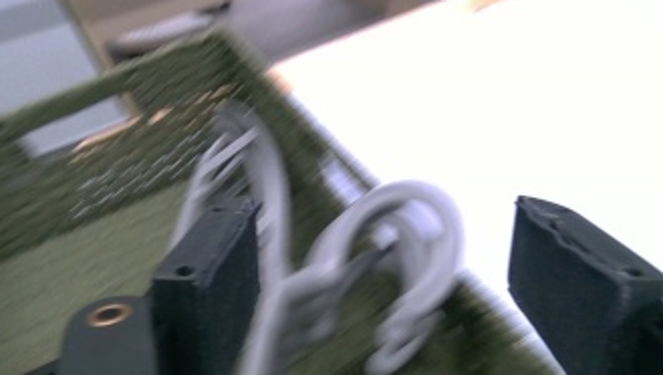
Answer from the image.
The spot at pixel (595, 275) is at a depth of 2.8 in.
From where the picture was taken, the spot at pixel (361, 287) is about 11.6 in away.
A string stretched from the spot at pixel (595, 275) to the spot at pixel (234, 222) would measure 2.6 in.
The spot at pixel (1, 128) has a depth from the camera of 11.9 in.
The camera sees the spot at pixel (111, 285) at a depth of 12.6 in.
